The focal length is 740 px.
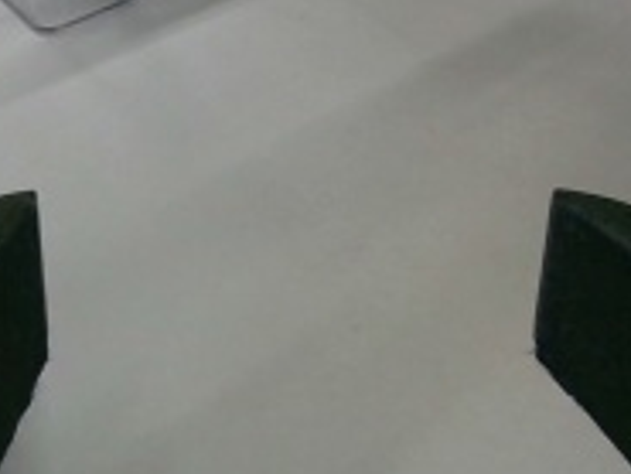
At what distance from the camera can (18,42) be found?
27.4 cm

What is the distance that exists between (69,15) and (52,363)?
15.0 cm

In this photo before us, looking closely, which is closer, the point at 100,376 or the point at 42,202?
the point at 100,376

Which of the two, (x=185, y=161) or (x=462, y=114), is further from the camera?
(x=462, y=114)

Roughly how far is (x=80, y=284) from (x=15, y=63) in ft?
0.35

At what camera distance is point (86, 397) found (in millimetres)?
193

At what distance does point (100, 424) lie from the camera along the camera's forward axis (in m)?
0.19

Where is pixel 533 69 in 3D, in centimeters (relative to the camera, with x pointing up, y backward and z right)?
(6.9, -31.1, 8.9)

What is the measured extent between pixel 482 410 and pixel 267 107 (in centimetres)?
13.0

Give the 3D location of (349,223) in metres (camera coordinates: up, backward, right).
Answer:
(0.005, -0.245, 0.010)

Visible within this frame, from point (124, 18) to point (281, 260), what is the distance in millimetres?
134

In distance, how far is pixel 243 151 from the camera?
0.26m

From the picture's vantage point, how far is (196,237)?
231 millimetres

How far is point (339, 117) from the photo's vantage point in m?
0.28

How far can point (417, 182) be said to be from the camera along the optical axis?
260 mm

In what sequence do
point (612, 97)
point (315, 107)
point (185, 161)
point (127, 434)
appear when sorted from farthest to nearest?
point (612, 97)
point (315, 107)
point (185, 161)
point (127, 434)

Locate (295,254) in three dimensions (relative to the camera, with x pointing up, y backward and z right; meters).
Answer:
(-0.005, -0.233, -0.007)

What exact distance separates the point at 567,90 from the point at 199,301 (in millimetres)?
179

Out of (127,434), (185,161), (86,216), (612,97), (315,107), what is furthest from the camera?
(612,97)

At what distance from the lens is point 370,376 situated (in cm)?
21.1

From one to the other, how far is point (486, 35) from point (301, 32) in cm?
8.0

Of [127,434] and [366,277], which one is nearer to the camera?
[127,434]

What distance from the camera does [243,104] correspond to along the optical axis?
27.2 cm
